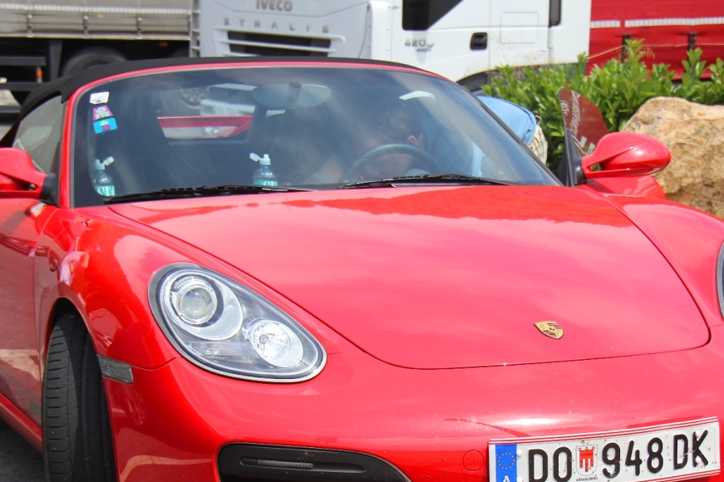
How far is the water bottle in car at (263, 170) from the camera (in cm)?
362.5
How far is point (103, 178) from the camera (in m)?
3.502
